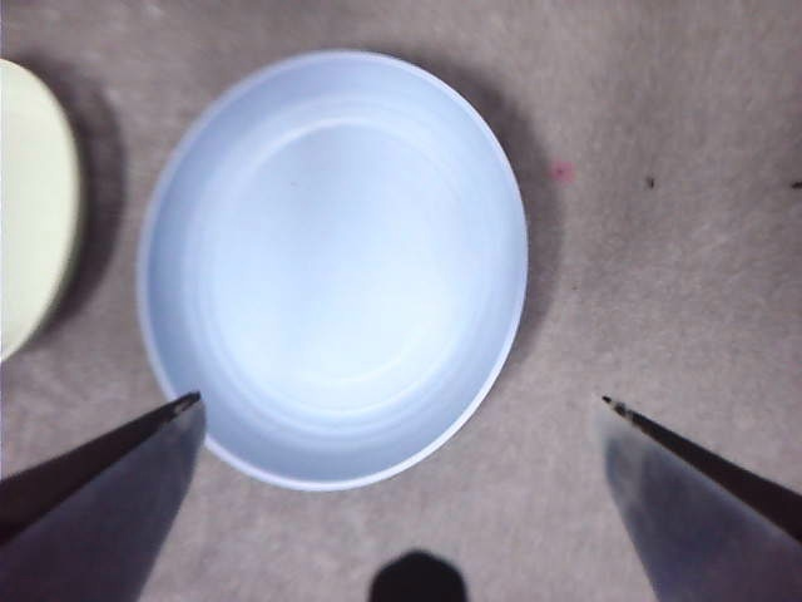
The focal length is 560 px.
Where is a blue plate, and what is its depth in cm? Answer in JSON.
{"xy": [332, 266], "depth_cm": 28.3}
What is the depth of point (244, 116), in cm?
30.2
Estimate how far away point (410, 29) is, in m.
0.278
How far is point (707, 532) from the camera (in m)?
0.095
